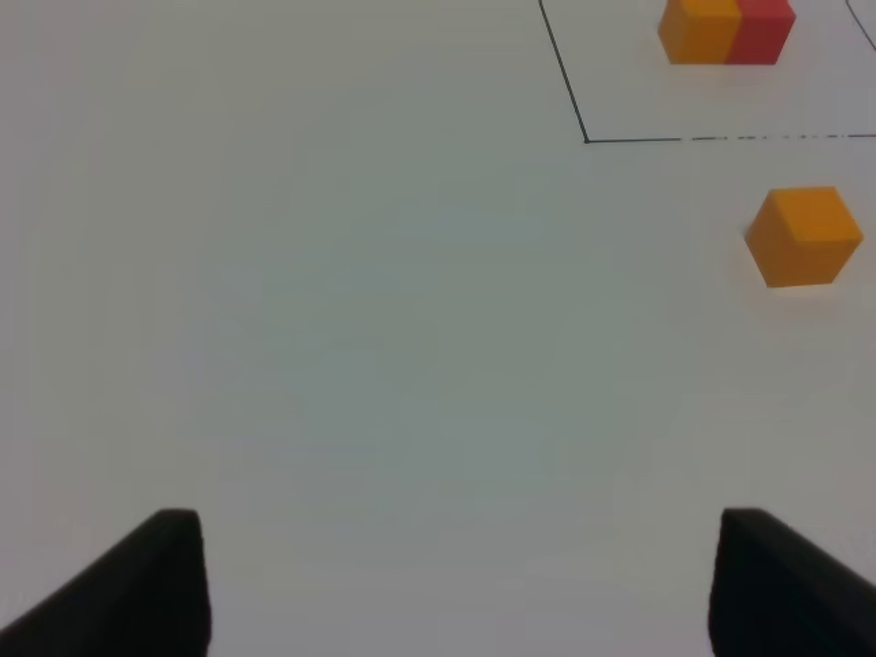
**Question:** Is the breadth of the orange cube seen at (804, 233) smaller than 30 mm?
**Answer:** no

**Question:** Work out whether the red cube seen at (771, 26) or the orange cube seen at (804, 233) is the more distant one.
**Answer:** As for the red cube seen at (771, 26) and the orange cube seen at (804, 233), the farther away is the red cube.

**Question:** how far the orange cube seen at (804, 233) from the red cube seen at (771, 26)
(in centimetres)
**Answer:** Between the orange cube seen at (804, 233) and the red cube seen at (771, 26), the distance is 17.8 cm.

